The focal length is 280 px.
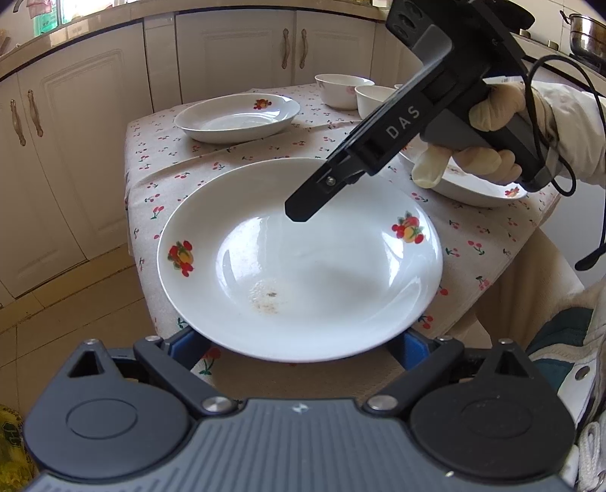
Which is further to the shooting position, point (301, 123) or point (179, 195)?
point (301, 123)

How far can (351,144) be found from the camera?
12.0 centimetres

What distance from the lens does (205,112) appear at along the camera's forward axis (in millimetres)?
391

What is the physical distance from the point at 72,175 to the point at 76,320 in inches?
19.26

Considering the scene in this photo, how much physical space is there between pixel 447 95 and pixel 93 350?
17.8cm

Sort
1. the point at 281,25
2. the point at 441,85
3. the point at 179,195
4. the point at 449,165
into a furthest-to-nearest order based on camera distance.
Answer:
the point at 281,25 → the point at 449,165 → the point at 179,195 → the point at 441,85

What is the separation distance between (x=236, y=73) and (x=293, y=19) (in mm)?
268

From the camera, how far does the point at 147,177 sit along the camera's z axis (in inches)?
10.91

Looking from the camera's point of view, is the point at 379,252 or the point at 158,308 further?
the point at 379,252

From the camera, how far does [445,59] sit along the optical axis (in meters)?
0.10

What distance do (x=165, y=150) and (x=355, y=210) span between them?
0.27 m

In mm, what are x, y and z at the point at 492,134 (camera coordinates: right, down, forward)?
(120, -75, 134)

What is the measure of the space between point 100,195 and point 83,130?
214mm

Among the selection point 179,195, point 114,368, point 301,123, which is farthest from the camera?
point 301,123

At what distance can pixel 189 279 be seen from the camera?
0.16m

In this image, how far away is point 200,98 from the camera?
70.2 centimetres

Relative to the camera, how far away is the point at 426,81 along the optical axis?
99mm

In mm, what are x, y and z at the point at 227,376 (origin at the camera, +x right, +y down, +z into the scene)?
(-39, 65, 137)

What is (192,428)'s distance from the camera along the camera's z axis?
0.160 ft

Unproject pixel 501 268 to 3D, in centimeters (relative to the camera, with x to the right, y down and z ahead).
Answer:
(16.8, 1.1, 19.3)

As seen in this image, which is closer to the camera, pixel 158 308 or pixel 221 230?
pixel 158 308

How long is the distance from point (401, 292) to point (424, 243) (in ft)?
0.13

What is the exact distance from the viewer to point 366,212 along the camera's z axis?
0.22 meters
